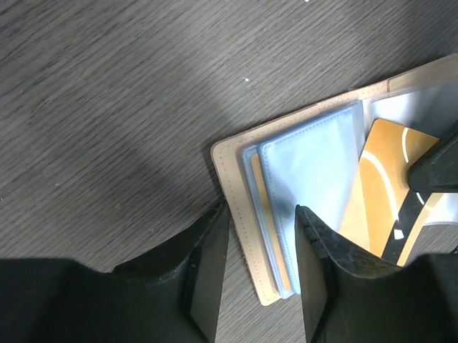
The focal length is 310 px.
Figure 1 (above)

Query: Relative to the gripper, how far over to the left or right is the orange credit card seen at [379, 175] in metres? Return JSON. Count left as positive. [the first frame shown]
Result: {"left_m": -0.069}
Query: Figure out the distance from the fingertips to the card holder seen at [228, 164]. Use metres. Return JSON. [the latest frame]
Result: {"estimate_m": 0.027}
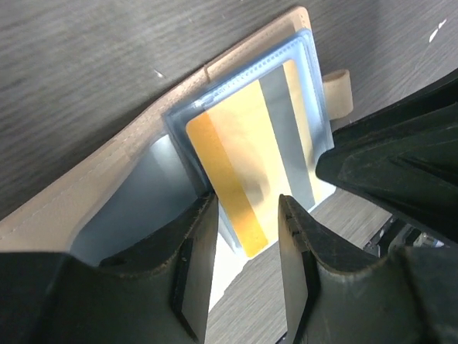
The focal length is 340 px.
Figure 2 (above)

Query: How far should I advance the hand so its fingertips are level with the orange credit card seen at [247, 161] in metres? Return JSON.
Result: {"estimate_m": 0.012}
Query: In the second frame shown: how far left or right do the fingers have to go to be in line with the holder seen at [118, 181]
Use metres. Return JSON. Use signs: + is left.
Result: {"left_m": 0.045}
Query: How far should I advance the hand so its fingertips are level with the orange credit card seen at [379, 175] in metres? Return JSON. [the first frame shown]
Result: {"estimate_m": 0.031}
